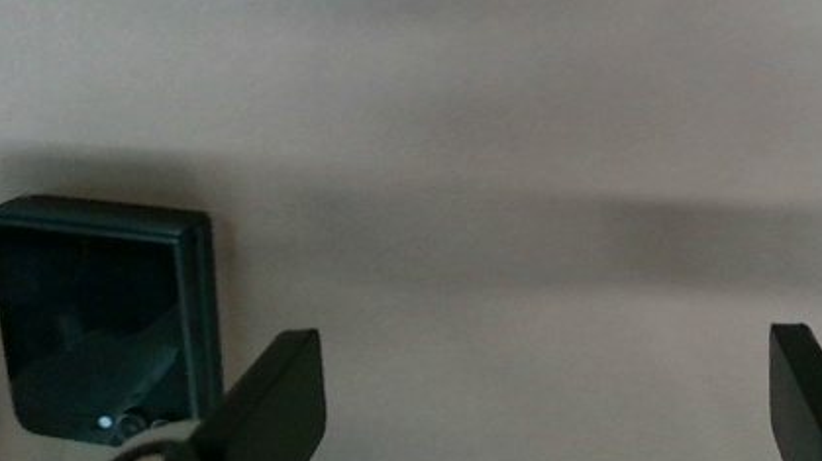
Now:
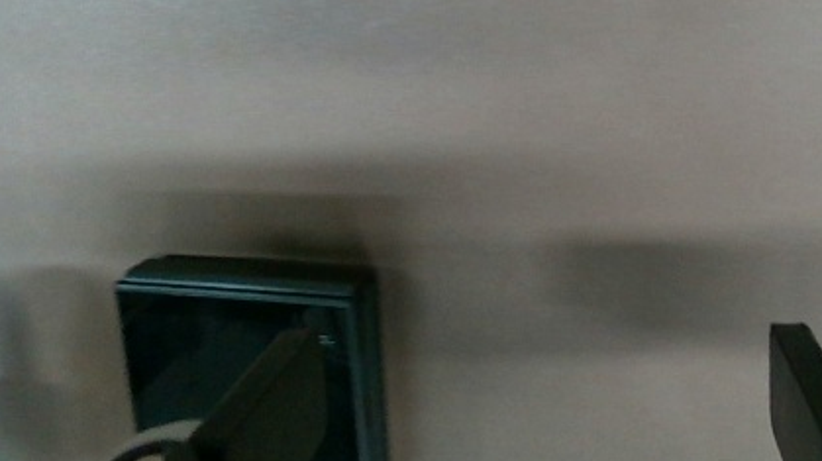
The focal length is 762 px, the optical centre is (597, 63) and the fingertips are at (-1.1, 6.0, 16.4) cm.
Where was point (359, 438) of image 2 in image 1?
[187, 357]
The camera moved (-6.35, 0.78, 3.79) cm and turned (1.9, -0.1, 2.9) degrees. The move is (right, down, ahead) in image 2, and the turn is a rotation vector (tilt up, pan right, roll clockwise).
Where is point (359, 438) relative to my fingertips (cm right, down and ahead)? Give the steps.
Match in image 1: (187, 357)
Lens distortion: small
Corrected for the turn = (187, 357) rotated by (-1.9, 0.1, -2.9) degrees = (199, 407)
Shift in x = 199 − 359 = -160 px
Pixels from centre = 199 − 597 = -398 px
Depth = (focal length × move right − pixels from centre × move ahead) ÷ shift = (762 × (-6.35) − (-398) × 3.79) ÷ (-160) = (-4838.7 − (-1508.42)) ÷ (-160) = -3330.28 ÷ (-160) = 20.8 cm
Right of the camera = (x − centre x) × depth ÷ focal length = (359 − 597) × 20.8 ÷ 762 = -6.5 cm
Down from the camera = (y − centre y) × depth ÷ focal length = (438 − 63) × 20.8 ÷ 762 = 10.2 cm
Offset = (right, down, depth) − fingertips = (-6.5, 10.2, 20.8) − (-1.1, 6.0, 16.4) = (-5.4, 4.2, 4.4) cm
Is that point where the fingertips would close? no
